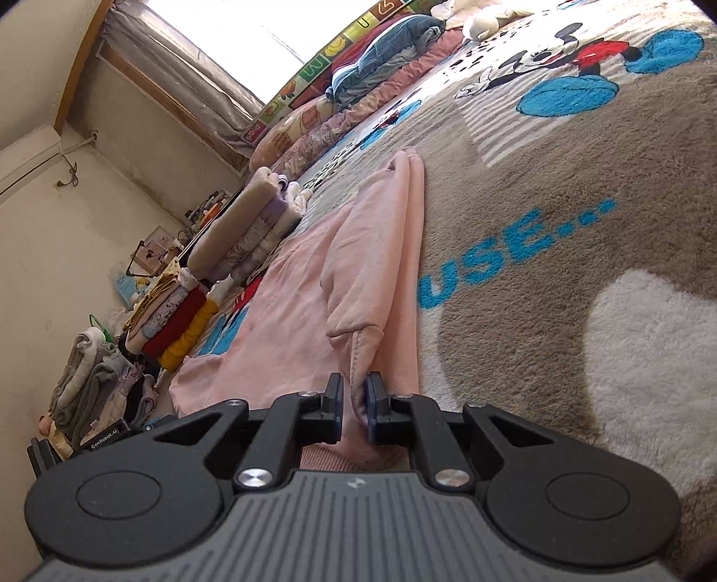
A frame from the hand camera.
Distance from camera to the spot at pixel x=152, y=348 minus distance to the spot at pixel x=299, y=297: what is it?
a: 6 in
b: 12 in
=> b
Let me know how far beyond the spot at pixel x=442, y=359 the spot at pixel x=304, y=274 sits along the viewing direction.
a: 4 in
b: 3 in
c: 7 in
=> c
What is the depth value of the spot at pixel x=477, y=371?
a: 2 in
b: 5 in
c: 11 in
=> b
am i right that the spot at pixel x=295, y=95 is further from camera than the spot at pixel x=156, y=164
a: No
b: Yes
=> a
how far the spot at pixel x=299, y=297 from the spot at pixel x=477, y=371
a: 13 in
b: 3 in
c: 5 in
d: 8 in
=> d
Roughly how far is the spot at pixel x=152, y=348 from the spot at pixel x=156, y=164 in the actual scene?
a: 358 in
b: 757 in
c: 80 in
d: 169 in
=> c
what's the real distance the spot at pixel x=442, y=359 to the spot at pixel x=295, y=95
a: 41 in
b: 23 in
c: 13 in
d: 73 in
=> d
